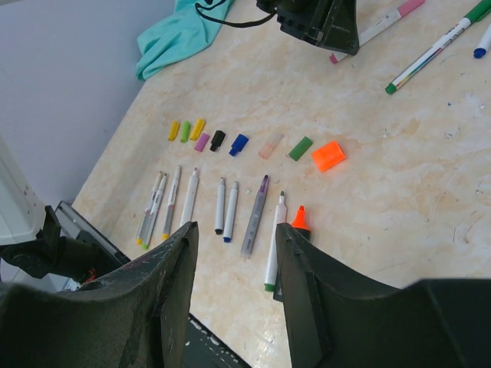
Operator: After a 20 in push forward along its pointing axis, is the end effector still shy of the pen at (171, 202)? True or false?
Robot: false
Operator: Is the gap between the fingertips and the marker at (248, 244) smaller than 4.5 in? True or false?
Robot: false
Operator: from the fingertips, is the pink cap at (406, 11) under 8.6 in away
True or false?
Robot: false
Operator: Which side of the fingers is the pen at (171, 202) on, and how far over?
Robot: left: 4.3 in
